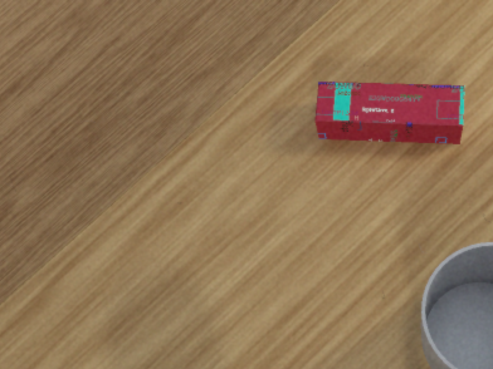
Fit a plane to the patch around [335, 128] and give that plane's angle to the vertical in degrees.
0
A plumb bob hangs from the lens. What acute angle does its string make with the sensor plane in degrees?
67
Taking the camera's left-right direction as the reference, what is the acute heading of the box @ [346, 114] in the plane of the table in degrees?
6
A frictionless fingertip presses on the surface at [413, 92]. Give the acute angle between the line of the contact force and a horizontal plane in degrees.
90
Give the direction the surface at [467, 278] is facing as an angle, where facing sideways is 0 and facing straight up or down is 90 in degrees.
3
